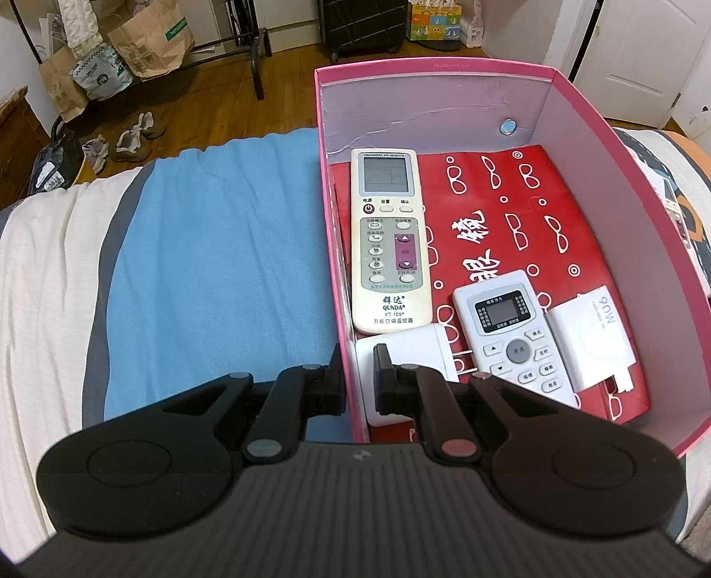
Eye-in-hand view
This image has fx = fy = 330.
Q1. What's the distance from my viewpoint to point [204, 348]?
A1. around 225 millimeters

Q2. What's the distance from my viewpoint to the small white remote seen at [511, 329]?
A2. around 191 millimeters

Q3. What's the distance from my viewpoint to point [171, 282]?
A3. around 251 millimeters

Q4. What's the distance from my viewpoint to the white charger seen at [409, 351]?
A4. around 182 millimeters

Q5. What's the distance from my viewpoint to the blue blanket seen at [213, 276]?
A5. around 253 millimeters

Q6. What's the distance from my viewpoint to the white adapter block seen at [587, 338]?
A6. around 168 millimeters

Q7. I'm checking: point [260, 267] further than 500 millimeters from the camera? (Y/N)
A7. N

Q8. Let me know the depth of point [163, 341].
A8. around 227 millimeters

